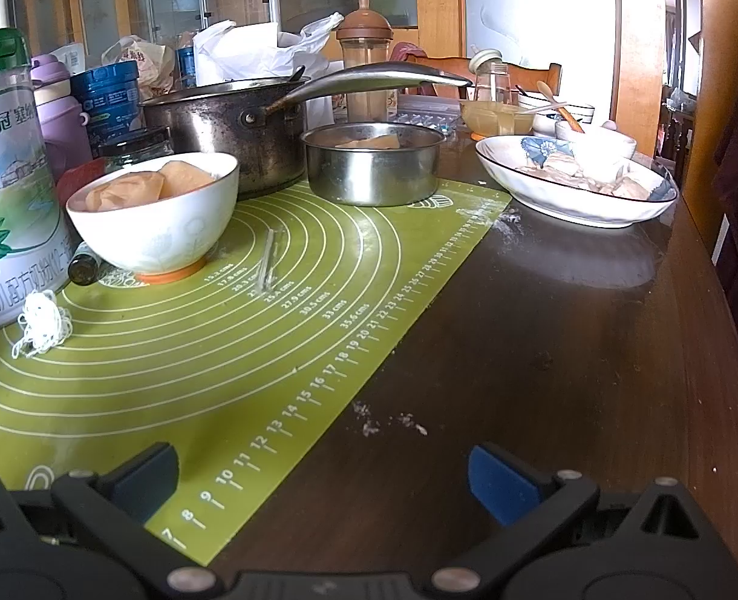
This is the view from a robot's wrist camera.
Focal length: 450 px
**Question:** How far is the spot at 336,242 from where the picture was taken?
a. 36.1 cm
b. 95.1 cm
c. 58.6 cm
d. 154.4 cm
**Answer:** a

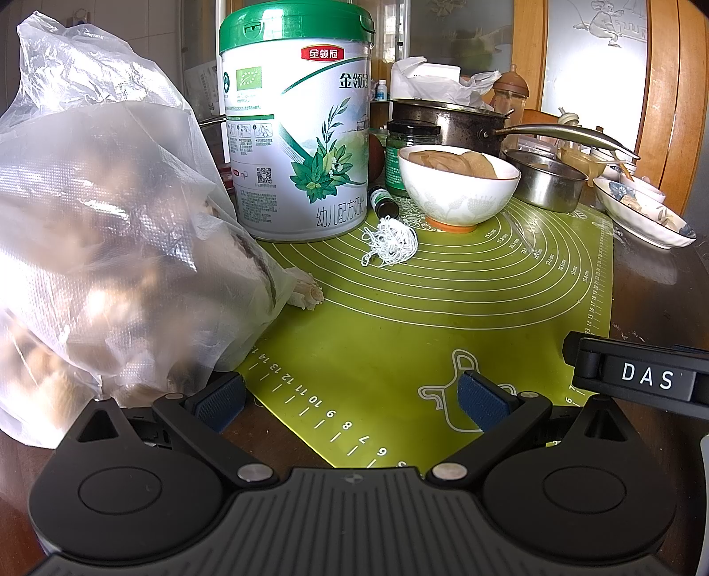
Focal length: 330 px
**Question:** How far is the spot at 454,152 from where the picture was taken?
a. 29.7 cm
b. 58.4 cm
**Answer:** a

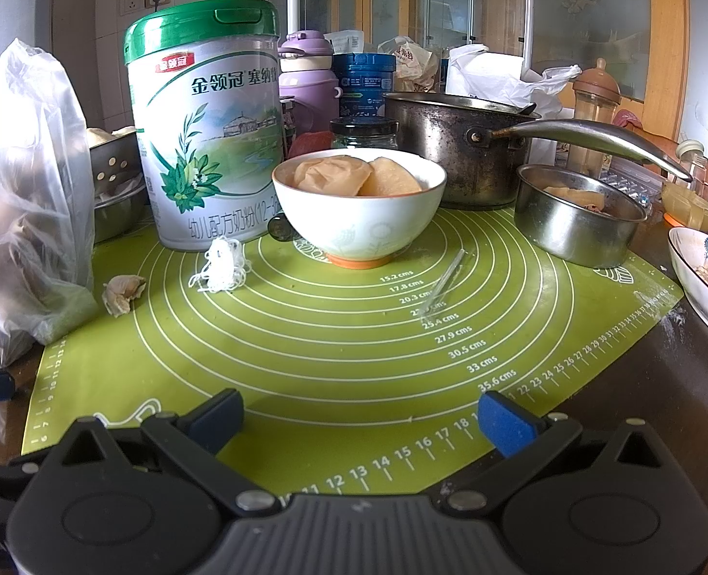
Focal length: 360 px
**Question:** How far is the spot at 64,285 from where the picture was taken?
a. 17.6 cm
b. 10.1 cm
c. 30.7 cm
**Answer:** a

